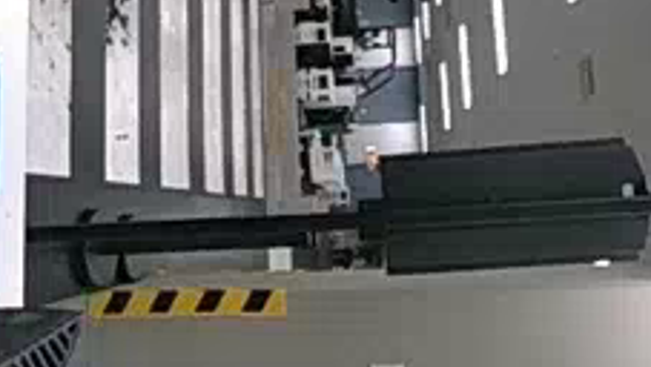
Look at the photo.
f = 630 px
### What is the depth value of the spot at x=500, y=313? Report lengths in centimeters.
I'd say 235.1 centimeters.

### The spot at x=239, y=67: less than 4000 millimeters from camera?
no

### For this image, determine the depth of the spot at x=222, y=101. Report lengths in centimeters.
Maybe 490.7 centimeters.

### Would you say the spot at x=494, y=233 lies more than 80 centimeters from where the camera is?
yes

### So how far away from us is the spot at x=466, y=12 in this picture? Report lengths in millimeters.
Estimated at 6442 millimeters.

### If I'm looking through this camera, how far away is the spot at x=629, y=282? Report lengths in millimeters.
The depth is 2351 millimeters.

